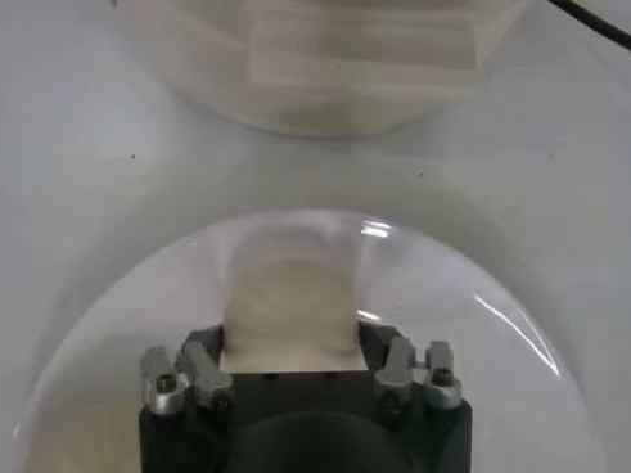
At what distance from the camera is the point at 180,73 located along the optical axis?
0.28 metres

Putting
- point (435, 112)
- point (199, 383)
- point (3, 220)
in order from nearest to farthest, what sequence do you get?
point (199, 383), point (3, 220), point (435, 112)

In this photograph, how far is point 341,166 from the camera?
0.28 meters

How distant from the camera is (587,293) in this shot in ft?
0.95

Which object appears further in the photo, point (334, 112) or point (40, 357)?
point (334, 112)

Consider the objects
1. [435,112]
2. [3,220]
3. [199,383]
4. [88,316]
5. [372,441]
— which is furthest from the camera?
[435,112]

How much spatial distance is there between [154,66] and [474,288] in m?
0.25

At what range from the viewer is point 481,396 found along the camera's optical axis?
10.06 inches

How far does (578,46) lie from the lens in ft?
1.08

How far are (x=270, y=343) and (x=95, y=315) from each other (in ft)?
0.31

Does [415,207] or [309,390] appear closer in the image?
[309,390]

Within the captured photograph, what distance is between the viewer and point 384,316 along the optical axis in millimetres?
257

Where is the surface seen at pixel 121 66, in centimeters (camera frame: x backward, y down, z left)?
(-27.7, -11.5, 13.1)

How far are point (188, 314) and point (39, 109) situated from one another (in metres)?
0.17

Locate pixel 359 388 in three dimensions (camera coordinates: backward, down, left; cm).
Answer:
(-15.6, 5.6, -1.6)

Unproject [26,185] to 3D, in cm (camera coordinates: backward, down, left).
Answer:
(-25.2, -3.2, 18.2)

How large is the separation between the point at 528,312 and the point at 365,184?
0.13 m

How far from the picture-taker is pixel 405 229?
0.25 m

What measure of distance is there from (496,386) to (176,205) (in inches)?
8.76

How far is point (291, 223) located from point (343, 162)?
67 millimetres

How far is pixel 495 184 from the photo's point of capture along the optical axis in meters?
0.30

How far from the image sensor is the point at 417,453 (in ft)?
0.43

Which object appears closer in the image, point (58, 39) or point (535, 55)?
point (58, 39)
